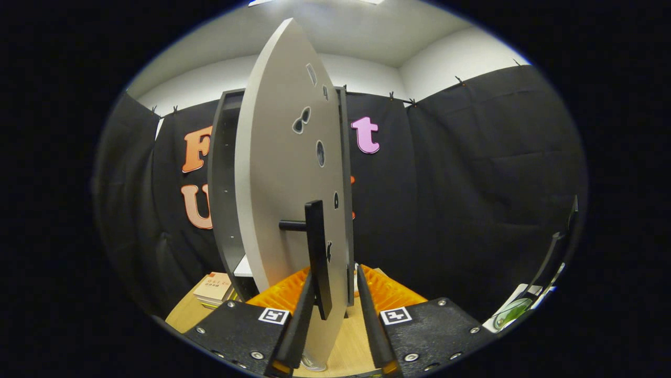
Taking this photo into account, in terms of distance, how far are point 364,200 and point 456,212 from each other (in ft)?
1.712

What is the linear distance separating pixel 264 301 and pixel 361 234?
2.997 feet

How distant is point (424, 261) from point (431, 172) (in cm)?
64.9

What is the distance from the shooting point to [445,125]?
742 millimetres

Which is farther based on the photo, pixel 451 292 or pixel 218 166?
pixel 451 292

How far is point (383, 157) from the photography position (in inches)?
37.93

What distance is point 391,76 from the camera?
1.236 meters

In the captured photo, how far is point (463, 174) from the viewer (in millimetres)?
695

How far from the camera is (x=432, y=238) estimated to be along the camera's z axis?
2.970 feet

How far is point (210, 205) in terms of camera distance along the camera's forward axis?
0.346 m

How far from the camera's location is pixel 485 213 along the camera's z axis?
22.67 inches

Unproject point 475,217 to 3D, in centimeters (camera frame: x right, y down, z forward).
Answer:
(65.3, 11.9, 63.2)

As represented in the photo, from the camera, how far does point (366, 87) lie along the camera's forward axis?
3.787 feet

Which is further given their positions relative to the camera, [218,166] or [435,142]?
[435,142]

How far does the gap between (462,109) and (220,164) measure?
41.85 inches

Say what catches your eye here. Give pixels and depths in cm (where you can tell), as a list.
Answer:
- shoe cabinet [223, 184]: 41.3 cm
- dark stand [548, 262]
- black bar handle [317, 252]
- green-printed sheet [511, 312]

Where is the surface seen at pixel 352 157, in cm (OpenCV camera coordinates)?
(6.8, -24.9, 94.1)

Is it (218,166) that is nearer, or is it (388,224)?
(218,166)
